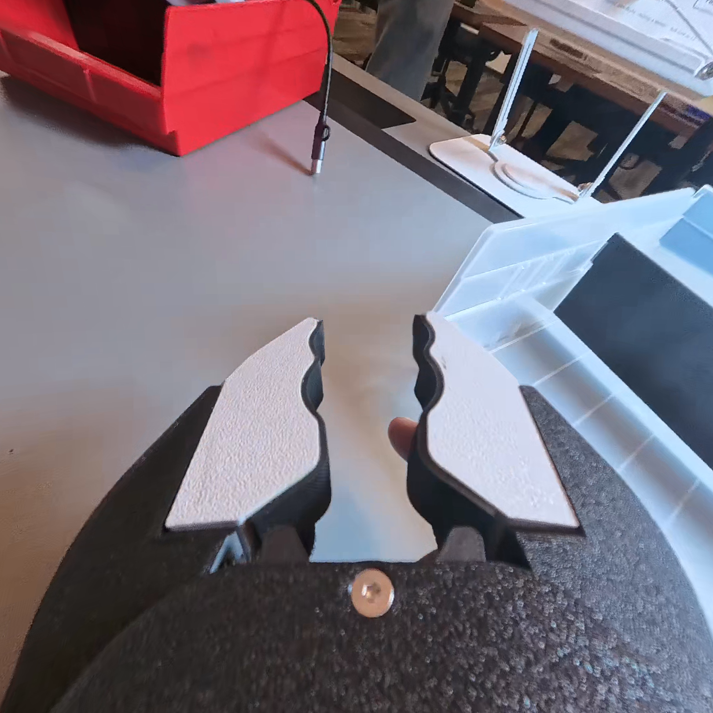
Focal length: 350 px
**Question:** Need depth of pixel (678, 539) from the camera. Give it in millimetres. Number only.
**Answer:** 197

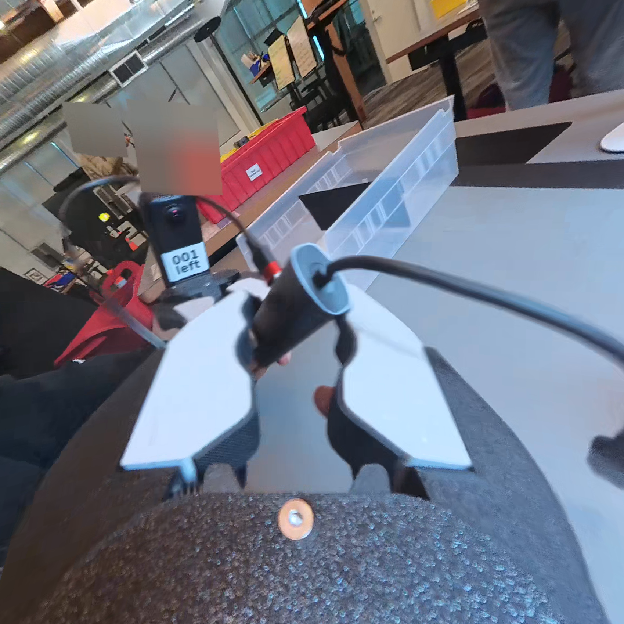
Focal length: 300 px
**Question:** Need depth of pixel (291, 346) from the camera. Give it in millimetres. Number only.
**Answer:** 127

